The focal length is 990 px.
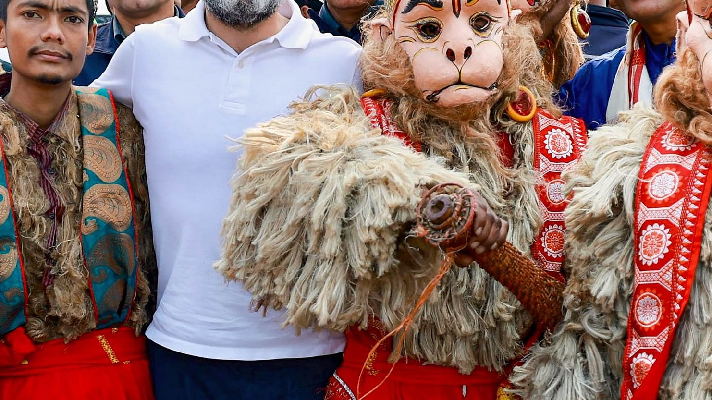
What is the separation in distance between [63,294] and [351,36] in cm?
186

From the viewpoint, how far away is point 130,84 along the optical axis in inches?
117

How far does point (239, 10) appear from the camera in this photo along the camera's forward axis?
291 cm

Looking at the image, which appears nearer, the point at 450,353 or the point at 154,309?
the point at 450,353

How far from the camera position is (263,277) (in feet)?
7.92

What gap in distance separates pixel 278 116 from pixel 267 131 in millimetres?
277

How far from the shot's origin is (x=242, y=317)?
270cm

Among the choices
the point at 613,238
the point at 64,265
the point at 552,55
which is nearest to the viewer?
the point at 613,238

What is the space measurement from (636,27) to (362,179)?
1.48m

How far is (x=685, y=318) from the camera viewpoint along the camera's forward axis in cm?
217

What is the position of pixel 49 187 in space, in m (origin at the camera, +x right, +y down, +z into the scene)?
(-0.87, -0.03, 2.76)

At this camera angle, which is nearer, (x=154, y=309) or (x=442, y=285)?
(x=442, y=285)

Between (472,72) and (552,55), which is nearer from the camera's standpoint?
(472,72)

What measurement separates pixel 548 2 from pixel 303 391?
4.76 ft

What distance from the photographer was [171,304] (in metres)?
2.79

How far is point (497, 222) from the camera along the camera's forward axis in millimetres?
2132

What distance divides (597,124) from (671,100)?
1.07 metres

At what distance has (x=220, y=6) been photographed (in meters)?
2.93

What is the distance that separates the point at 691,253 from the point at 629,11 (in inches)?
60.2

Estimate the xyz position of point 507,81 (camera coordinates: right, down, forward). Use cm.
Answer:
(39, -30, 261)

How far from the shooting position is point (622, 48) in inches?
142

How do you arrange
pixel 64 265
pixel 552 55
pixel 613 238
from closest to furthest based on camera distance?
pixel 613 238 < pixel 64 265 < pixel 552 55

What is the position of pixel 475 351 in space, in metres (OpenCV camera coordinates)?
(0.30, 0.39, 2.51)
